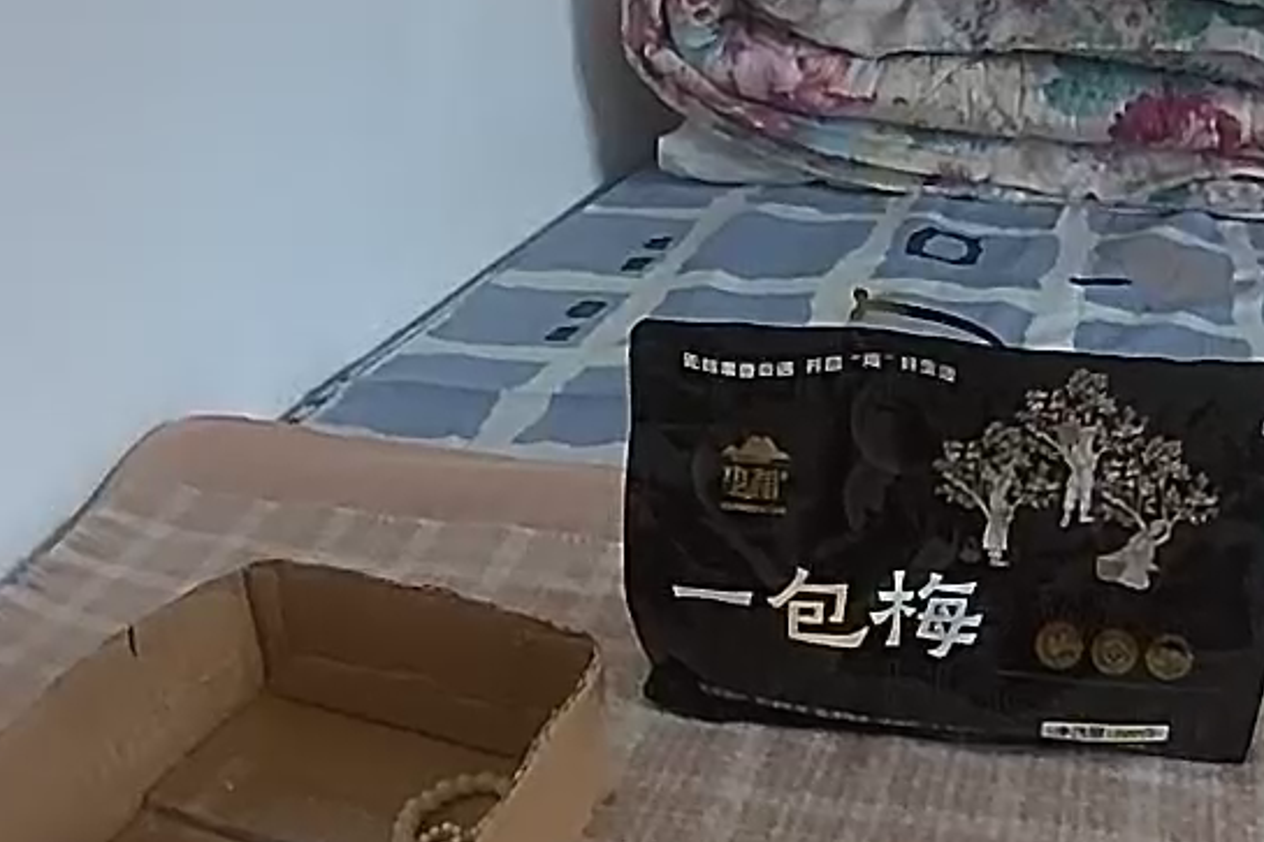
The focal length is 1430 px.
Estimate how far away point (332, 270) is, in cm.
91.9
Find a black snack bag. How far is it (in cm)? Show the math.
Pixel: (912, 532)
Opposite edges: (934, 734), (968, 342)
Size in the image = √((968 − 934)² + (734 − 342)²) = 393 px
Actual size ≈ 14.4 cm
Distance from the camera = focal length × actual size / size in the image = 1430 × 14.4 / 393 = 52.4 cm
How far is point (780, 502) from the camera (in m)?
0.512
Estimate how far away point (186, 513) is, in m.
0.701
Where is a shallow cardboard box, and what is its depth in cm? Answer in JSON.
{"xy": [267, 722], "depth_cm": 53.7}
